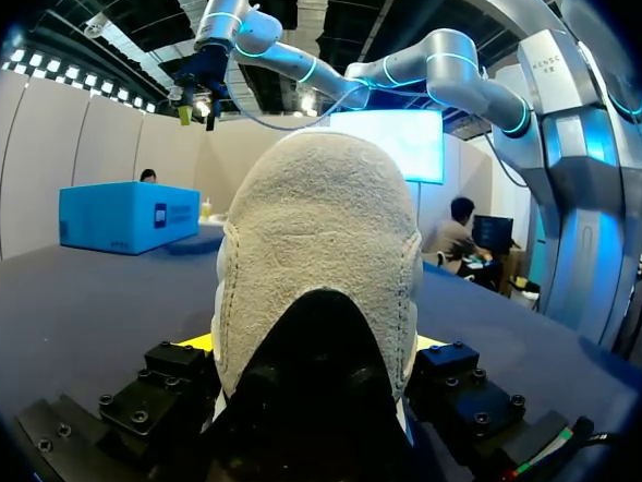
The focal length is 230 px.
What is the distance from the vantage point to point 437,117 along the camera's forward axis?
1.555 m

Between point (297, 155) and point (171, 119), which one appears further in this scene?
point (171, 119)

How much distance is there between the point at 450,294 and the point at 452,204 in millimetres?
1831

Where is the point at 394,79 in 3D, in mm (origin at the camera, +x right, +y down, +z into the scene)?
(204, -444, 496)

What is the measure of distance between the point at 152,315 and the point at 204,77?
0.438 meters

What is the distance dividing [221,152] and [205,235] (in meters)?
2.123

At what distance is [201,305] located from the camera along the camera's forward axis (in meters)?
0.202

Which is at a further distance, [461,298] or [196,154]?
[196,154]

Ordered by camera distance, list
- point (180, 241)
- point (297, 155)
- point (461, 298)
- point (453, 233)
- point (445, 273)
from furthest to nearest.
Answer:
1. point (453, 233)
2. point (180, 241)
3. point (445, 273)
4. point (461, 298)
5. point (297, 155)

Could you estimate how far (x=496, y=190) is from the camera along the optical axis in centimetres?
238.1

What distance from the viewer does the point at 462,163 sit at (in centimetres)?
219.7

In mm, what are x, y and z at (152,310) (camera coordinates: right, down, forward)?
(-161, 66, 170)

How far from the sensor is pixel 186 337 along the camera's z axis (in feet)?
0.472

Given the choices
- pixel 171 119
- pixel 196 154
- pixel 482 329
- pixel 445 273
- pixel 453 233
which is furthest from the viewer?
pixel 196 154

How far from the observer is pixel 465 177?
7.311 feet

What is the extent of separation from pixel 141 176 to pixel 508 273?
3.896 m

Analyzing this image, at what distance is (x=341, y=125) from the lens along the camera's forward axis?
196.8 cm

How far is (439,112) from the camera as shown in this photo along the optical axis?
1.557 metres

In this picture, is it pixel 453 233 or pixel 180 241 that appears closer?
pixel 180 241

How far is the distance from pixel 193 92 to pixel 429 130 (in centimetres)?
182.2

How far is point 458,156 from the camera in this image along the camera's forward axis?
216.5 centimetres

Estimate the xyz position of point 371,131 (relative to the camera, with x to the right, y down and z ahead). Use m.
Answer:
(0.445, -0.961, 1.832)

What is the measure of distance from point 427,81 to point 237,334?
21.31 inches
